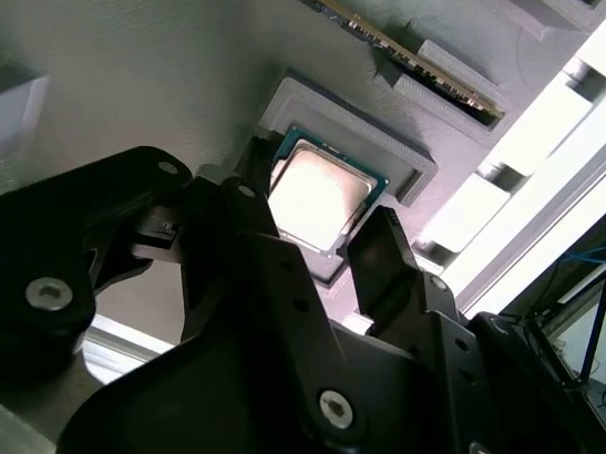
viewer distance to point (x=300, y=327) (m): 0.076
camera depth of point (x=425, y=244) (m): 0.182
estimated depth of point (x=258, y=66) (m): 0.138
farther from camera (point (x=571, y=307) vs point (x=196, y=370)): point (x=571, y=307)
